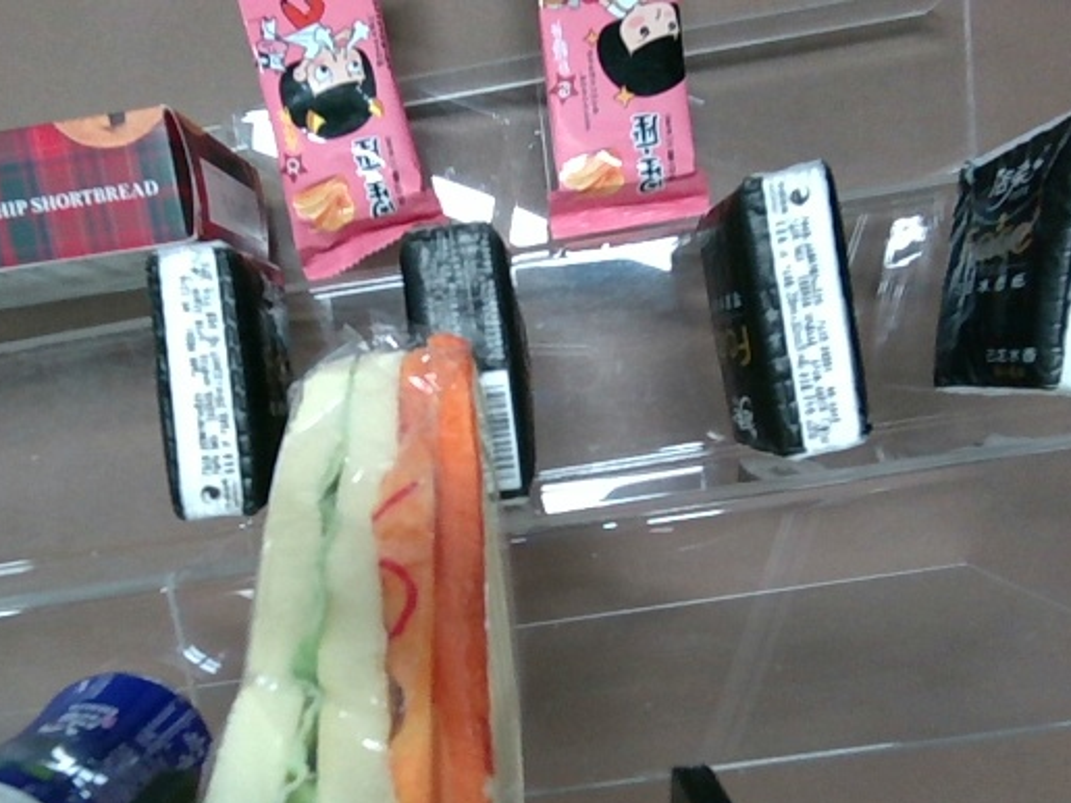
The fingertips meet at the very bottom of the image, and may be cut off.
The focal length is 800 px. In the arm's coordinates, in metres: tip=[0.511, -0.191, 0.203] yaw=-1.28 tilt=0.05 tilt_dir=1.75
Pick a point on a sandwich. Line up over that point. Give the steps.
Sandwich: pixel (373, 708)
Spot straight below the gripper: (443, 775)
Offset right in the image ≈ -0.011 m
Offset up in the image ≈ 0.018 m
Image right, in the arm's axes = (cos(yaw), sin(yaw)) = (cos(-1.28), sin(-1.28)) = (0.287, -0.958)
Image up, in the arm's axes = (-sin(yaw), cos(yaw)) = (0.958, 0.287)
Move = offset right × image right + offset up × image up = -0.011 × (0.287, -0.958) + 0.018 × (0.958, 0.287) = (0.014, 0.016) m
Goal = tip + move = (0.511, -0.191) + (0.014, 0.016) = (0.525, -0.175) m
Distance to move = √(0.014² + 0.016²) = 0.021 m
Lined up before moving (within 0.02 m)? 0.021 ≥ 0.02, so no
